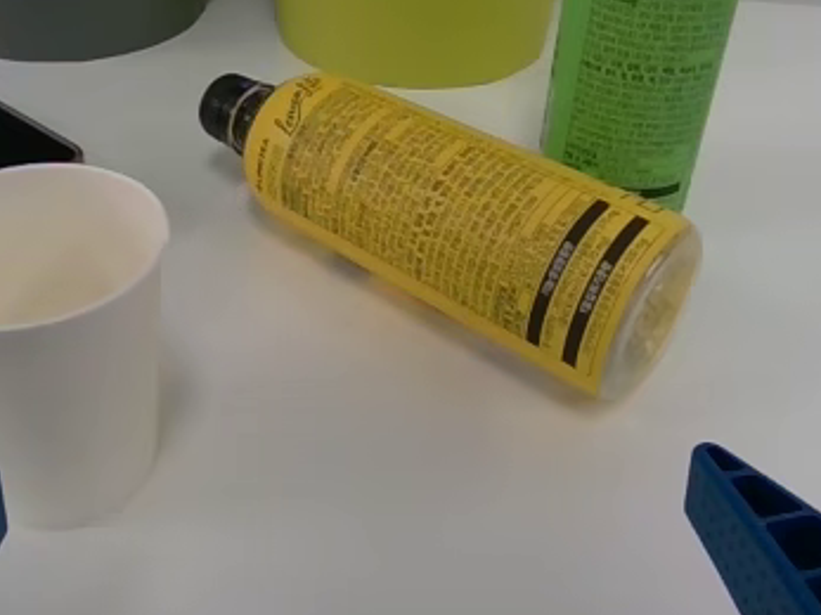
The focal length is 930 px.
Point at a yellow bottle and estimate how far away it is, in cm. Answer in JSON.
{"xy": [592, 287], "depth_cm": 27.4}
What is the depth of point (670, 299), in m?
0.287
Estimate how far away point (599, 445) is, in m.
0.293
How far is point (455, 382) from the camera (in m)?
0.315
